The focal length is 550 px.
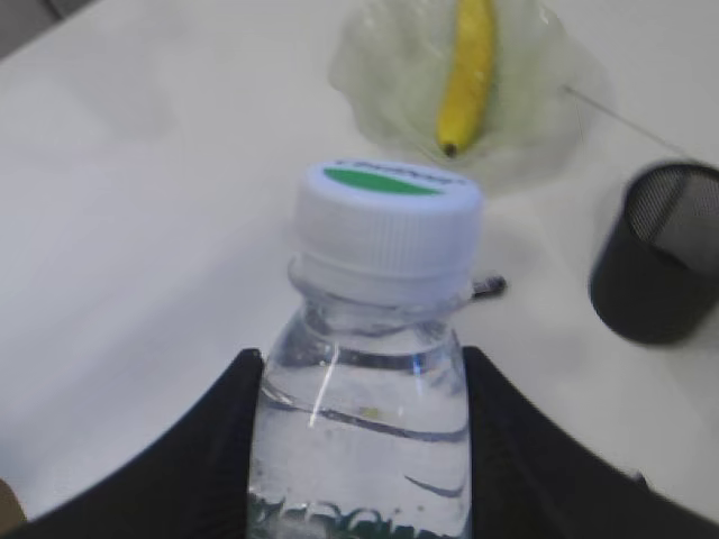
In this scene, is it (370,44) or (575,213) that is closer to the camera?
(575,213)

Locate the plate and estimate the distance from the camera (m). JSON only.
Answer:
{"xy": [371, 55], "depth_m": 0.572}

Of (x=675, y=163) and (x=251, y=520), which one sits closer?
(x=251, y=520)

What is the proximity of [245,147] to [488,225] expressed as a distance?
249mm

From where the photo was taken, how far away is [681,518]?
0.062 m

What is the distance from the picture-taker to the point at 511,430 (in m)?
0.083

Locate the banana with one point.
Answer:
[465, 73]

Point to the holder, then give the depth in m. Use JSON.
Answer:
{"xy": [658, 271], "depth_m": 0.338}

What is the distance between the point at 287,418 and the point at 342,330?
0.019m

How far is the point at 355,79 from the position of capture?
569mm

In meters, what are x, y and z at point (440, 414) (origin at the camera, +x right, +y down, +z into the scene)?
(0.015, 0.031, 0.102)

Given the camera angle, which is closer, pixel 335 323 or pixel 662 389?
pixel 335 323

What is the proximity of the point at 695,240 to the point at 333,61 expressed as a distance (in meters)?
0.384

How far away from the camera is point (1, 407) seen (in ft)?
1.464

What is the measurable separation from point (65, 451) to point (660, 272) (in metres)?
0.438

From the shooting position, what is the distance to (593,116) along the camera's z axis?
0.530 metres

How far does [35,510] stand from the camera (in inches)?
15.88

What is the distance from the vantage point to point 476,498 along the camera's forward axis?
0.096 m

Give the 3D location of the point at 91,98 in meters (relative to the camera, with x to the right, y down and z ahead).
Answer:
(-0.295, -0.165, 0.607)

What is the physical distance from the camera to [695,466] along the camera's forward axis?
368mm
